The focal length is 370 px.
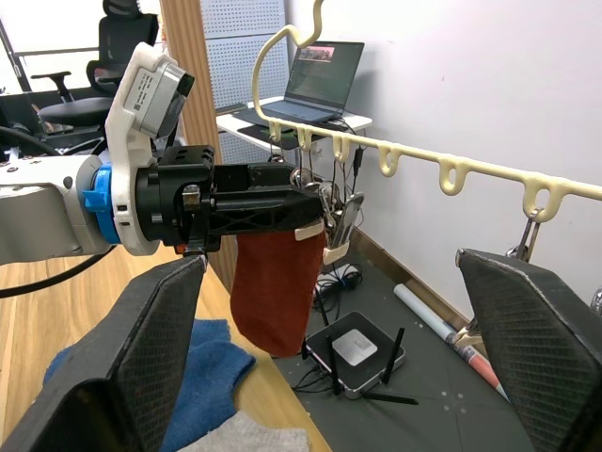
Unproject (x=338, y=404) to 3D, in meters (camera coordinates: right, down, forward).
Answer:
(0.098, 0.485, 0.979)

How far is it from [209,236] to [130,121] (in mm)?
74

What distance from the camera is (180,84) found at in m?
0.185

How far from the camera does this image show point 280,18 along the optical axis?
1.399 metres

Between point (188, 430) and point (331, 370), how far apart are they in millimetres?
729

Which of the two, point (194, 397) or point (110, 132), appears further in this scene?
point (194, 397)

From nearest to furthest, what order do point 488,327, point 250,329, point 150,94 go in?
point 488,327
point 150,94
point 250,329

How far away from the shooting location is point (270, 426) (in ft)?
1.062

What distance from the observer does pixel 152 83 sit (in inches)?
7.14

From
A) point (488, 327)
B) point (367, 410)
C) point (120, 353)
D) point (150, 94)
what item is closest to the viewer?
point (120, 353)

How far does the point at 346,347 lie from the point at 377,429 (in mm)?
217

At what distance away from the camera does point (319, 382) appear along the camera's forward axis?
1.026 m

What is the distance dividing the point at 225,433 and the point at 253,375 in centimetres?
6.4

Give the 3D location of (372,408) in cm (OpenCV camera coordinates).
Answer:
(19.0, 49.0, 96.7)

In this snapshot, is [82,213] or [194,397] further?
[194,397]

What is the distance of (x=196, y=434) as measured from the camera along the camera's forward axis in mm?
312

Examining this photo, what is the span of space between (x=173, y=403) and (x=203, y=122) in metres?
0.482

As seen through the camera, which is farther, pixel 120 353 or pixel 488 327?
pixel 488 327

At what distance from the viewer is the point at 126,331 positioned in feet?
0.210

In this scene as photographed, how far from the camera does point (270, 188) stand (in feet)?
0.679

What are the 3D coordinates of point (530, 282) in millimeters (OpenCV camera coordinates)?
(47, 12, 75)

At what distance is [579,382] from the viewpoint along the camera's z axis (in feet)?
0.201

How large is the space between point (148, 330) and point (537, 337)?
0.246 feet
